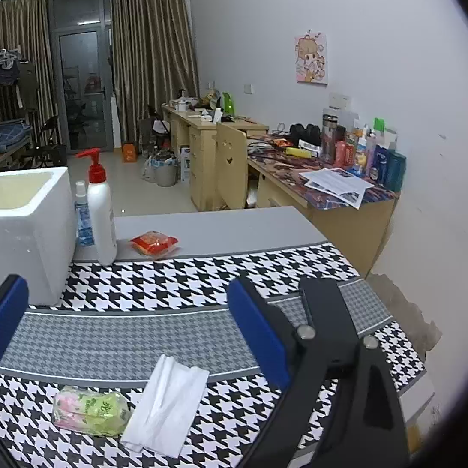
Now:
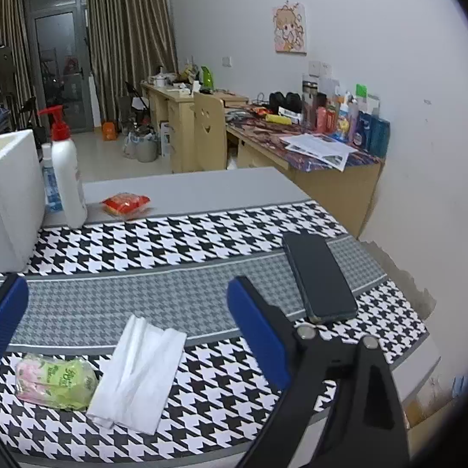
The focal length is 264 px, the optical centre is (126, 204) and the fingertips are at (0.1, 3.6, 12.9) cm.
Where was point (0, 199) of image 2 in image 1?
[40, 241]
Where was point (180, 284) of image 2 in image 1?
[204, 326]
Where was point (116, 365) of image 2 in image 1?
[147, 398]
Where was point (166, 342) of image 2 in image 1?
[191, 379]
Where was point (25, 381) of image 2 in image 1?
[63, 411]
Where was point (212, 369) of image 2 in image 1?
[230, 403]
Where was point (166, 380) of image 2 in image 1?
[190, 412]
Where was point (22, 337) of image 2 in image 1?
[57, 370]
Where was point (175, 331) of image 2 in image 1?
[199, 368]
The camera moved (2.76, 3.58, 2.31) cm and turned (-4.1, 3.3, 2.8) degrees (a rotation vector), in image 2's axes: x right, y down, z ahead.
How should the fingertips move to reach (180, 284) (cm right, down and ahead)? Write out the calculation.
In image 1: (204, 326)
Lens distortion: too large to triangulate
Depth ≈ 31.1 cm
Right of the camera ≈ 6.6 cm
Down from the camera ≈ 9.9 cm
Offset = (right, down, depth) − fingertips = (6.6, 9.9, 31.1) − (0.1, 3.6, 12.9) = (6.5, 6.3, 18.2) cm
If I closed now, would that point be between the fingertips? no
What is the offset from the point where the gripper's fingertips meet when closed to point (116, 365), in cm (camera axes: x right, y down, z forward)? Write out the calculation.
In image 1: (147, 398)
Lens distortion: too large to triangulate
Depth ≈ 20.8 cm
Right of the camera ≈ -1.0 cm
Down from the camera ≈ 14.7 cm
Offset = (right, down, depth) − fingertips = (-1.0, 14.7, 20.8) − (0.1, 3.6, 12.9) = (-1.1, 11.1, 7.9) cm
If I closed now, would that point be between the fingertips? no
